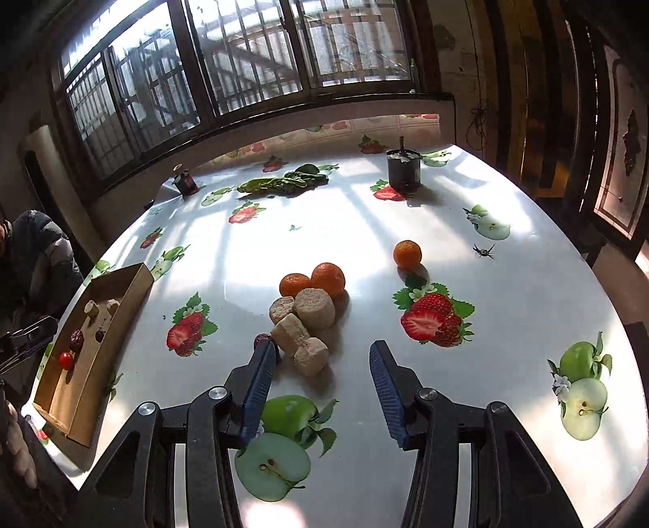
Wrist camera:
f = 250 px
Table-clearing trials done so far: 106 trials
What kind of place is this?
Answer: It is an indoor room with a wide row of windows.
Is the table at x=507, y=284 nearer to the camera than the small dark jar at x=185, y=182, or the other way round? Reply in plain English.
Answer: Looking at the small dark jar at x=185, y=182 and the table at x=507, y=284, what sits nearer the lens is the table.
depth of the black cup at x=404, y=169
Reply in plain English.
Answer: Judging by eye, the black cup at x=404, y=169 is 36.3 cm from the camera.
Compute the depth of the point at x=469, y=275 in camera coordinates. Reply in plain English.
Answer: Relative to the camera, the point at x=469, y=275 sits at a depth of 23.3 cm.
Along the viewing direction, how far away is the point at x=357, y=226? Reply in plain English.
Answer: The point at x=357, y=226 has a depth from the camera of 33.5 cm.
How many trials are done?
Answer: 106 table-clearing trials have been done so far.
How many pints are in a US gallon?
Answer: 8 pints
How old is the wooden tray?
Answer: The photo can't show how old the tray is.
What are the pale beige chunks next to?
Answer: Orange round fruits
